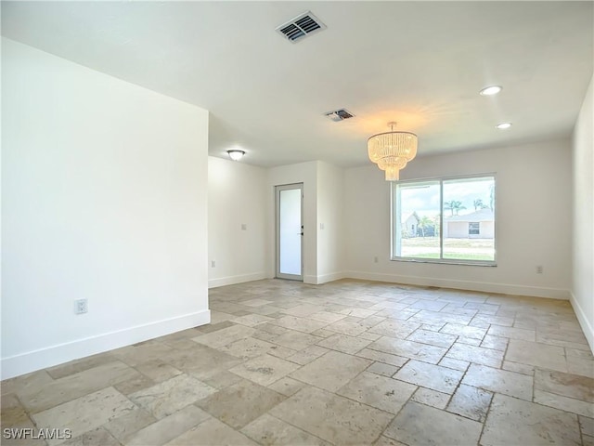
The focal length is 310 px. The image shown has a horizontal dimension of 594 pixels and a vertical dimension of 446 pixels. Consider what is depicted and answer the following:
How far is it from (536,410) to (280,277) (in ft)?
17.0

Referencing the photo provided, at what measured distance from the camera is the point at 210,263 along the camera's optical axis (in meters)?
5.75

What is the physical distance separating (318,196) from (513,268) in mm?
3528

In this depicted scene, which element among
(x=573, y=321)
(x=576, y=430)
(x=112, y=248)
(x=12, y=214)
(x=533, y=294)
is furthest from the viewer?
(x=533, y=294)

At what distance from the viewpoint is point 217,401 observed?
1.92 m

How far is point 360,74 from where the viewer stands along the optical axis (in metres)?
2.69

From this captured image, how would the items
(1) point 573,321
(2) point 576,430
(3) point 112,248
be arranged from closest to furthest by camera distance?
(2) point 576,430 → (3) point 112,248 → (1) point 573,321

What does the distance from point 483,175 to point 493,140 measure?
76cm

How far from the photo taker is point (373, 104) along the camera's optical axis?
10.8ft

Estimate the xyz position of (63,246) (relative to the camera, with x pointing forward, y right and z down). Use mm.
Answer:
(2482, -1872, 190)

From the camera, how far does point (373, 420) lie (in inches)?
67.9

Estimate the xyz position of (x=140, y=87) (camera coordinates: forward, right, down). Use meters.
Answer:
(2.95, -1.49, -1.29)

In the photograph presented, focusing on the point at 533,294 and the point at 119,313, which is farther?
the point at 533,294

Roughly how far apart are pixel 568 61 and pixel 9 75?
14.0ft

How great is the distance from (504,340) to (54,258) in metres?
4.04

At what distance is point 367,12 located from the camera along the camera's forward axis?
193 cm

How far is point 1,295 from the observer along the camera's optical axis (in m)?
2.18

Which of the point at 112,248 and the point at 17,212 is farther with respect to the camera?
the point at 112,248

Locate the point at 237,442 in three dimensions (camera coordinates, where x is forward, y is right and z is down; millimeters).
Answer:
(1538, -298, 1091)

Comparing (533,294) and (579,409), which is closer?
(579,409)

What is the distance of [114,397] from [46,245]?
1286 millimetres

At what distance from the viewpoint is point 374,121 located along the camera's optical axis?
380 cm

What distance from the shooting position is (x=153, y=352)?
106 inches
